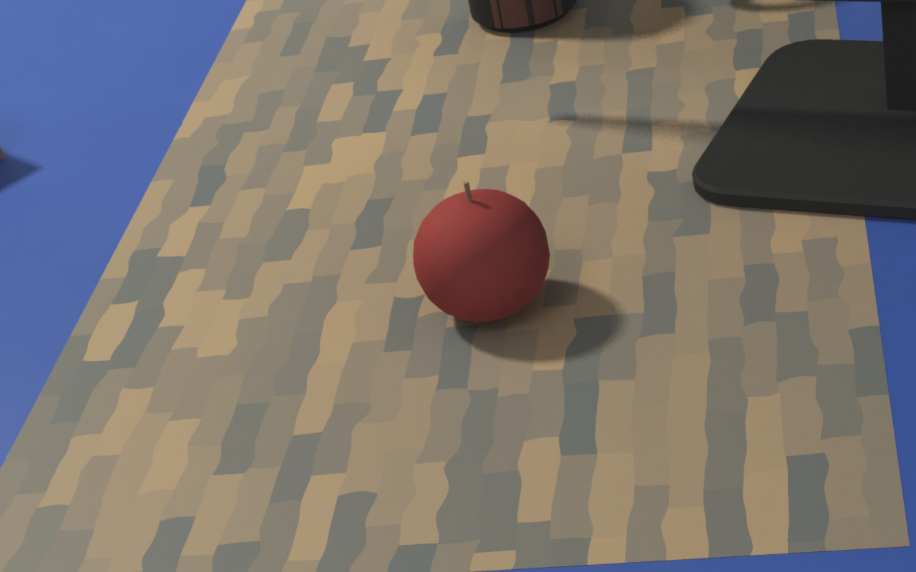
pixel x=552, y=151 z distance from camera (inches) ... 38
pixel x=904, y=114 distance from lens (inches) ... 36
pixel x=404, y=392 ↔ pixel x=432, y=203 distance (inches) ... 7
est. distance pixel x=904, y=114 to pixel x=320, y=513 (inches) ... 15
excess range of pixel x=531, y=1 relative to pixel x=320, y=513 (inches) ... 14
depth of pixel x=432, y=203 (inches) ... 37
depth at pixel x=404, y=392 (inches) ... 31
